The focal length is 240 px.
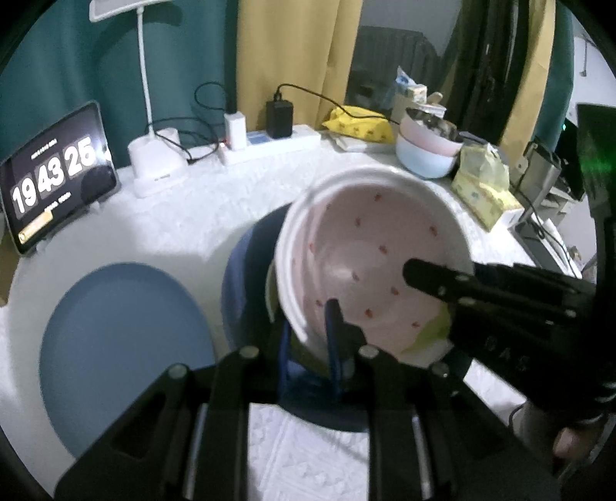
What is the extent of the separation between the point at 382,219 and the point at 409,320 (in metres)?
0.072

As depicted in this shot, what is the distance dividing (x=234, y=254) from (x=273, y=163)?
27.4cm

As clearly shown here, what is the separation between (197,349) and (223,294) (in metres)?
0.071

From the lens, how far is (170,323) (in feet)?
0.558

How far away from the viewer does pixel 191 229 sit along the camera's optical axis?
10.38 inches

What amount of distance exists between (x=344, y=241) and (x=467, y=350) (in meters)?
0.114

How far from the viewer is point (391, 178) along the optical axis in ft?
0.445

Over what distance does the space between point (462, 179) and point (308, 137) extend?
0.289 m

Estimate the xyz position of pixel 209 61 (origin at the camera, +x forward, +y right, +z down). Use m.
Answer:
(0.296, -0.171, -0.333)

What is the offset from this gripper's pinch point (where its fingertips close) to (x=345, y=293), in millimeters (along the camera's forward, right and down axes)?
(29, 28, -4)

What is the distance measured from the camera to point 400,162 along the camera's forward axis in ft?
1.351

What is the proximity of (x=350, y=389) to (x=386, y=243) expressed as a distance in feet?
0.395

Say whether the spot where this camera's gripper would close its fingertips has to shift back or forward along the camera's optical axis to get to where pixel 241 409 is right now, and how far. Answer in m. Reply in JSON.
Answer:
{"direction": "back", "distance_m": 0.078}

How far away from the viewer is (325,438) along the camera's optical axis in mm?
135

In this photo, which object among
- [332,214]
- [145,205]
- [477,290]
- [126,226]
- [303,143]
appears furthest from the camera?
[303,143]

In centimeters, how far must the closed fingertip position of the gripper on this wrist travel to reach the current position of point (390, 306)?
6.8

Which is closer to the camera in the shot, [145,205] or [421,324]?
[421,324]

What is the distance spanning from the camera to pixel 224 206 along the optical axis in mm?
296

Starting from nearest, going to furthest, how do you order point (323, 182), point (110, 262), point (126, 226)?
point (323, 182) < point (110, 262) < point (126, 226)

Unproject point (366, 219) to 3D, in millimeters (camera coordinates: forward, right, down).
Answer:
(159, 42, -20)

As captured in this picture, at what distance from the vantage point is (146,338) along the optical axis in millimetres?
159

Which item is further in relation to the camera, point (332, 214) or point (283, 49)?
point (283, 49)

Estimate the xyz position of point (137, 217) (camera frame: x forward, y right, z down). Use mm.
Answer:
(269, -237, -43)

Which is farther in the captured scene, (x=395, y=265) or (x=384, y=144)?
(x=384, y=144)

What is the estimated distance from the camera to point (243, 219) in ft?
0.923

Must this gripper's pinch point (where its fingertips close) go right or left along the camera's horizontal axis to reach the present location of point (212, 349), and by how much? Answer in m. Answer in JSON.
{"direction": "left", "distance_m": 0.066}

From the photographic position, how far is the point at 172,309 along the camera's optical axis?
174 mm
